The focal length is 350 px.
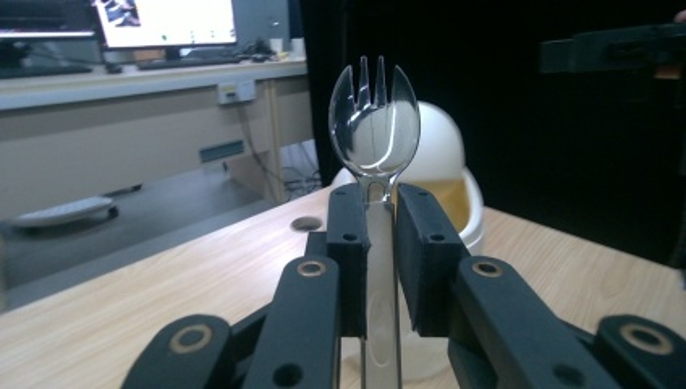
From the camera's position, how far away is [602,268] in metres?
0.45

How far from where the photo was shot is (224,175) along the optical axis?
83.85 inches

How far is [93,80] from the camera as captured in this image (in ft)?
3.81

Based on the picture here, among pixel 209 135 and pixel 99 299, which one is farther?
pixel 209 135

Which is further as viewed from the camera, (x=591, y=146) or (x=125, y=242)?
(x=125, y=242)

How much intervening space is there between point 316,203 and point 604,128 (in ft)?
2.70

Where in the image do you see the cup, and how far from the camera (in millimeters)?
(453, 185), 281 millimeters

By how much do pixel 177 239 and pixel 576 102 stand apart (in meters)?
1.53

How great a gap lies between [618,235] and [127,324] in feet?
3.82

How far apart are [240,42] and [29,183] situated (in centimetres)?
103.5

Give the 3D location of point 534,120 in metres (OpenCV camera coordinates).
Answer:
(0.579, -0.218, 1.043)

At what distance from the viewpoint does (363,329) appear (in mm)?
82

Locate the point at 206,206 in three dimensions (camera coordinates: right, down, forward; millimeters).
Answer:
(-684, 65, 1770)

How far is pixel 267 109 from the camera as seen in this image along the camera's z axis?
1.55 meters

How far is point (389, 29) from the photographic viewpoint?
133.5 centimetres

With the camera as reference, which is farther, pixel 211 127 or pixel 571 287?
pixel 211 127

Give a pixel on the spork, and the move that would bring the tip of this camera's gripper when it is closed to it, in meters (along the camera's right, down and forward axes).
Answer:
[372, 132], offset (-0.001, -0.026, 0.000)

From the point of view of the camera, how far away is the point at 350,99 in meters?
0.12

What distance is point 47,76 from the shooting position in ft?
4.12
